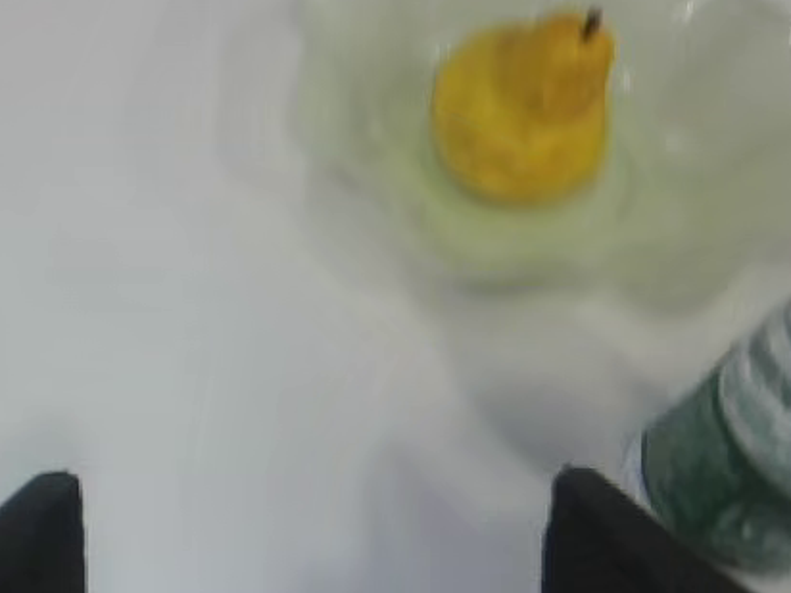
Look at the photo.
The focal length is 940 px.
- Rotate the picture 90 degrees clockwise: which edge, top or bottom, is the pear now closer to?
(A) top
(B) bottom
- (B)
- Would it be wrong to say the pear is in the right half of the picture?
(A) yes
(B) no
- (B)
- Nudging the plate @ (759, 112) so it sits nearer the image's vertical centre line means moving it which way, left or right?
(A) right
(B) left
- (B)
